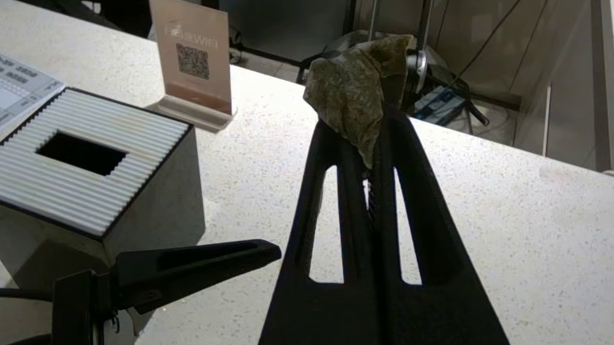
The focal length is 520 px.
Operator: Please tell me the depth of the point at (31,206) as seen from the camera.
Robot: That's 38.9 centimeters.
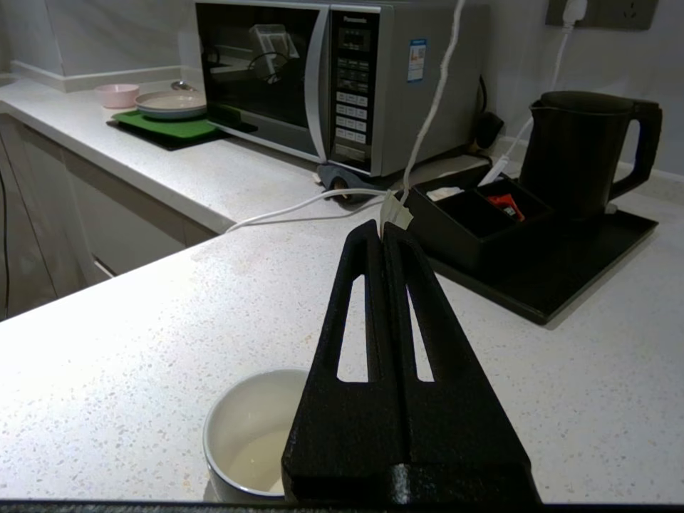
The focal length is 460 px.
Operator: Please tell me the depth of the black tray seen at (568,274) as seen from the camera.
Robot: That's 56.3 centimeters.
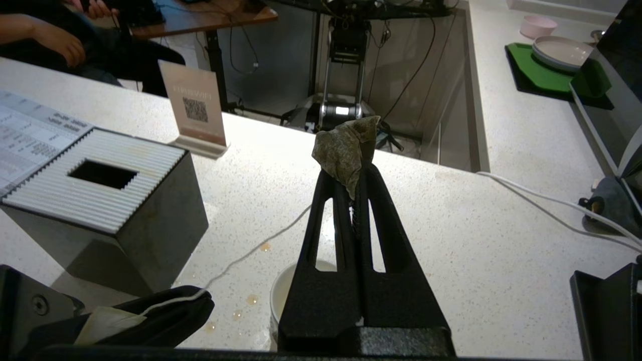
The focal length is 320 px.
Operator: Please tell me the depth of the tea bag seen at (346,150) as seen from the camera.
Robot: That's 11.9 centimeters.
